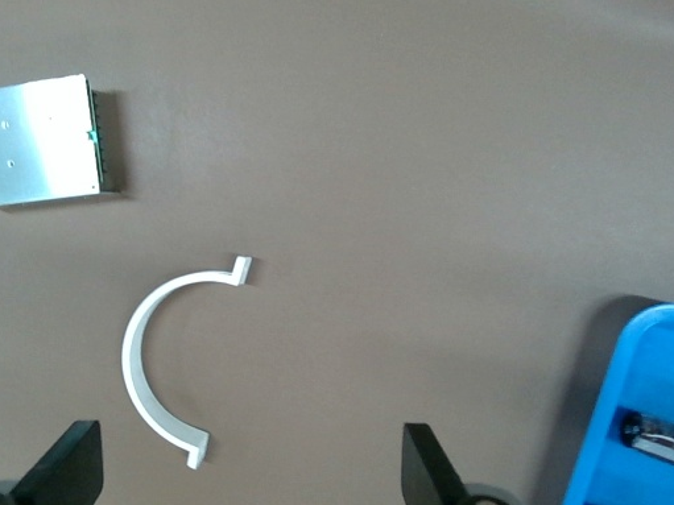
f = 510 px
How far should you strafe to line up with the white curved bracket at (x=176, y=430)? Left by 8.9 cm
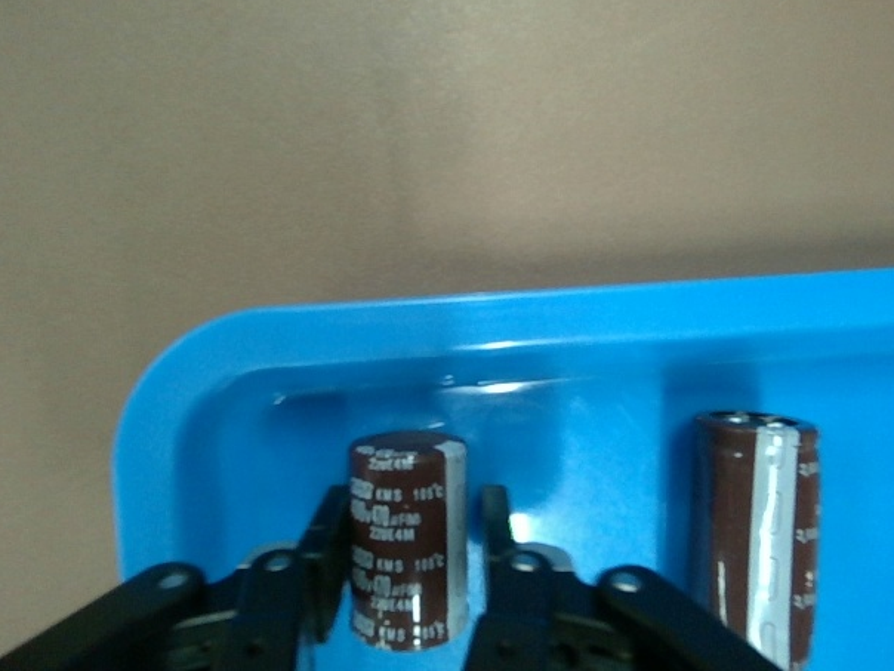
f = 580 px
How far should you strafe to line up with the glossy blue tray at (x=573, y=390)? Right by 4.4 cm
